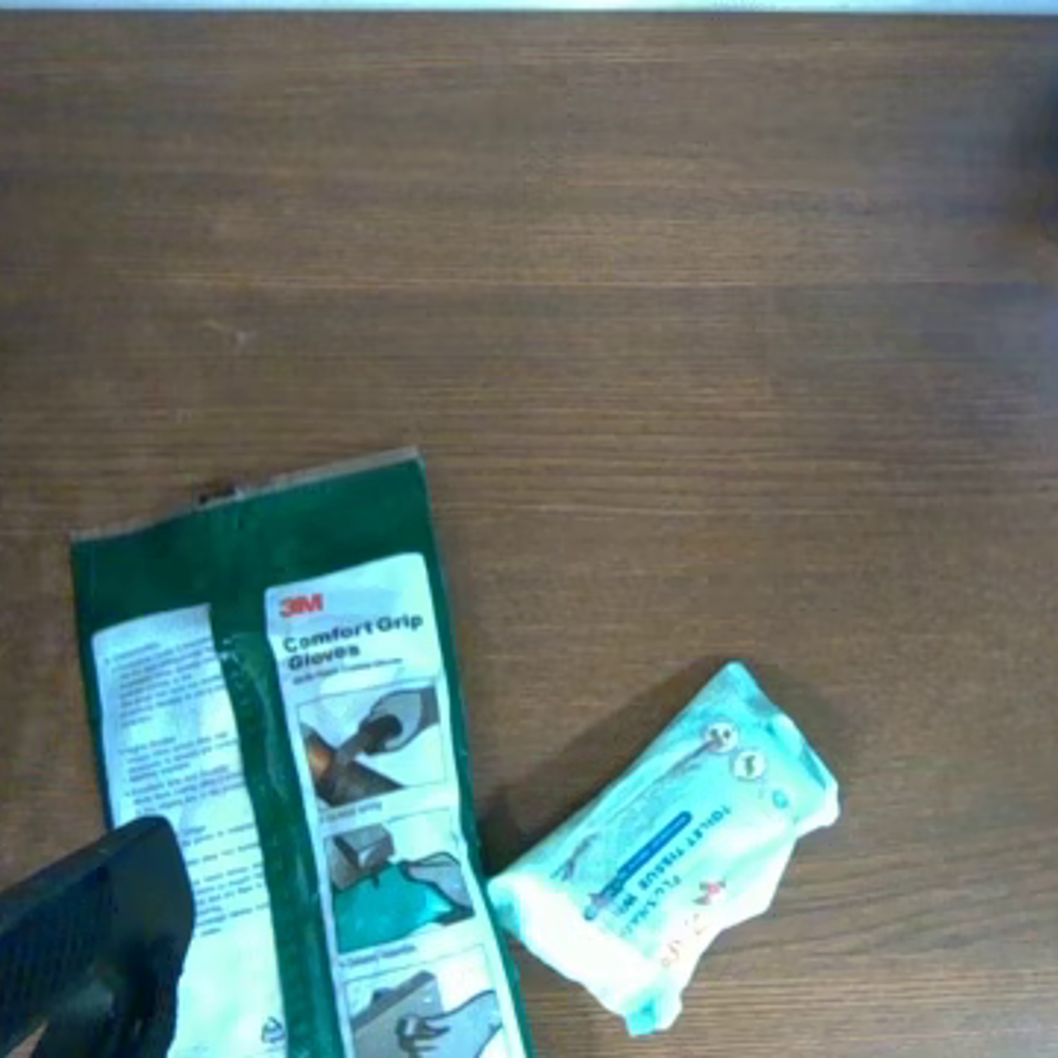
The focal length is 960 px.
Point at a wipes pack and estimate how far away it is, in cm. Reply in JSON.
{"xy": [656, 868], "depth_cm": 31.8}
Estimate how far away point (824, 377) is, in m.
0.409
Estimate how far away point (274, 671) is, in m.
0.344
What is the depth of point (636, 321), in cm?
41.1
